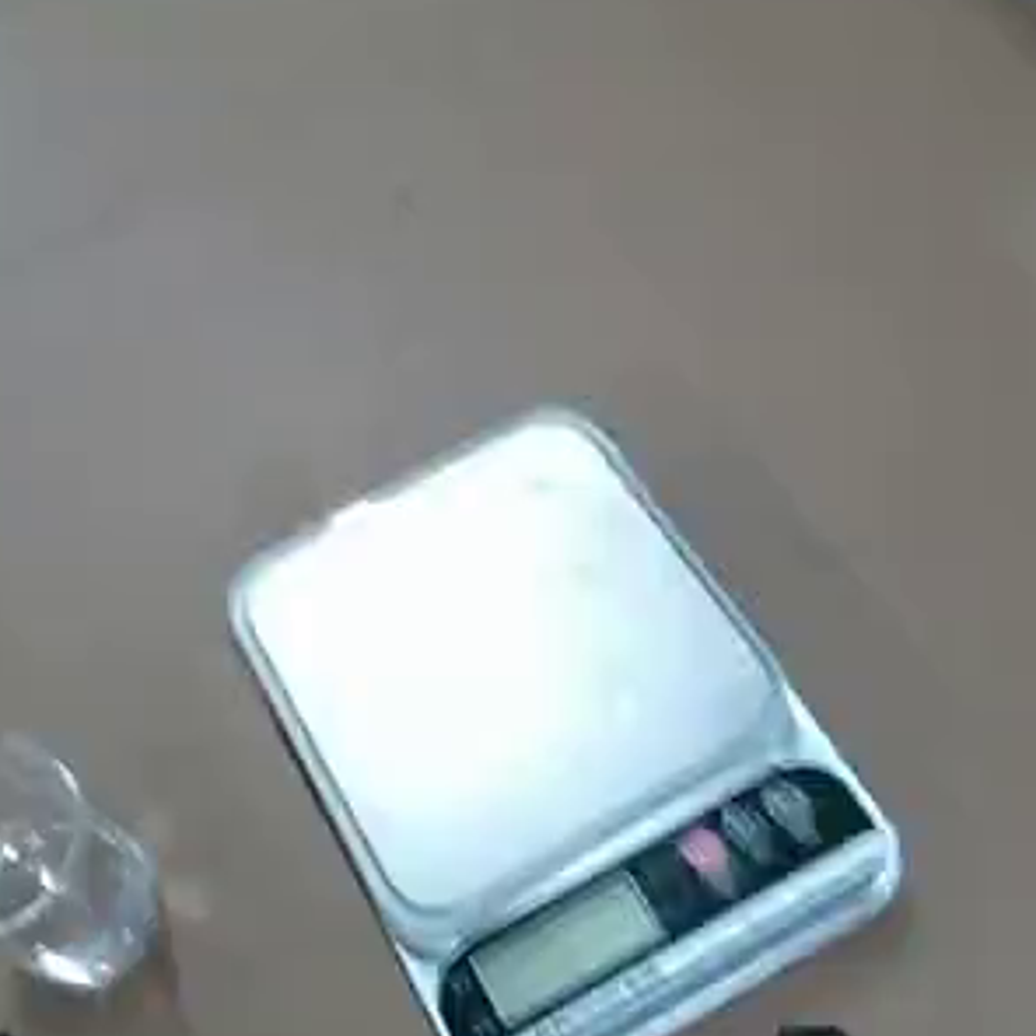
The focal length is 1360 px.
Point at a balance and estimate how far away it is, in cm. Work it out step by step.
Position in the image: (600, 824)
Edge pixels: (415, 478), (706, 1008)
Size in pixels = √((706 - 415)² + (1008 - 478)²) = 605 px
Physical size ≈ 19.7 cm
Depth = focal length · physical size / size in pixels = 1360 · 19.7 / 605 = 44.3 cm
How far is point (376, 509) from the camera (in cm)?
46.7
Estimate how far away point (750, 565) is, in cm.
48.0
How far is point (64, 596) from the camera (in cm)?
51.5
